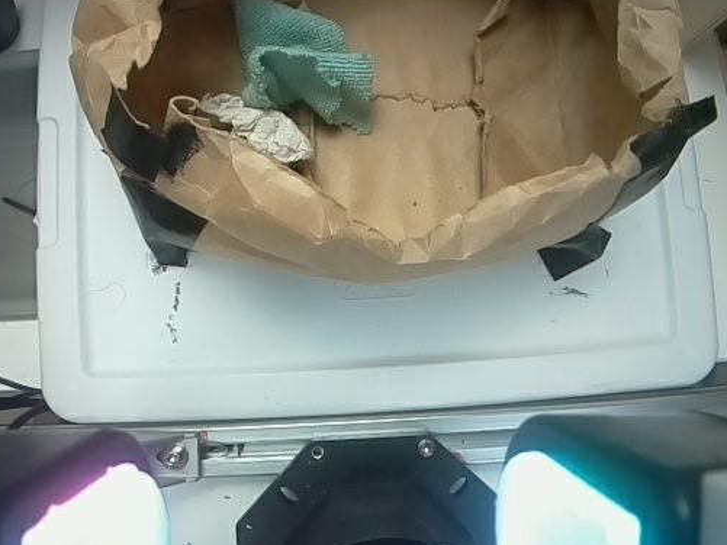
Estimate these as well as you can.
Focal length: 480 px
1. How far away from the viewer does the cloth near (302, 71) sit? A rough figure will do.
245 millimetres.
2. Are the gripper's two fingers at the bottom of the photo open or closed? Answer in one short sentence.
The gripper is open.
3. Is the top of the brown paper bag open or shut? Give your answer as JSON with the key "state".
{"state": "open"}
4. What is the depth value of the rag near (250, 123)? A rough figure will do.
248 millimetres.
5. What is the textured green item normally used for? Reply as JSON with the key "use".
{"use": "wiping and cleaning"}
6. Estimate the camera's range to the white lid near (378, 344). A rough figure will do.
283 millimetres.
